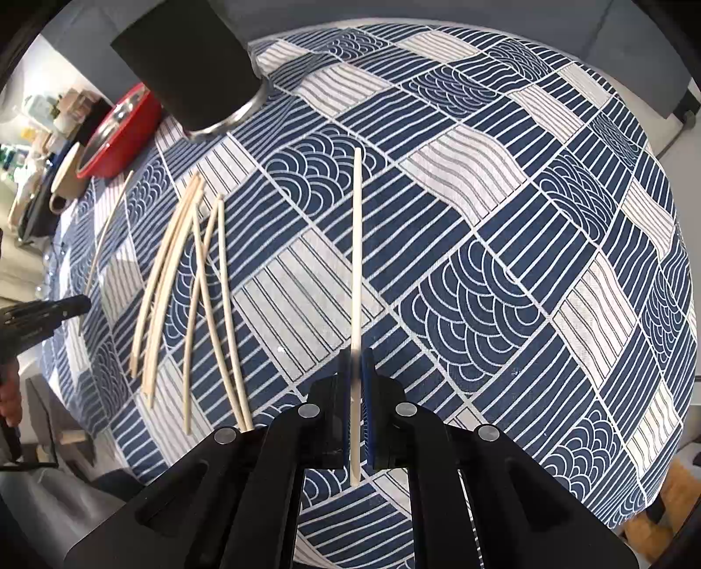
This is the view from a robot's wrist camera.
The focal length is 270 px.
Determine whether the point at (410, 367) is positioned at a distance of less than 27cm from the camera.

yes

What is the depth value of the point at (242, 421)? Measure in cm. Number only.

15.6

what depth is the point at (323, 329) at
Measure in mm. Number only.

161

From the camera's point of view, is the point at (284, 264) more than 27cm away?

no

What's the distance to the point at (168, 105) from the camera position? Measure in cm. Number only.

16.7

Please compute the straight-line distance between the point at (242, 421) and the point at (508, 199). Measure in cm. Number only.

23.7

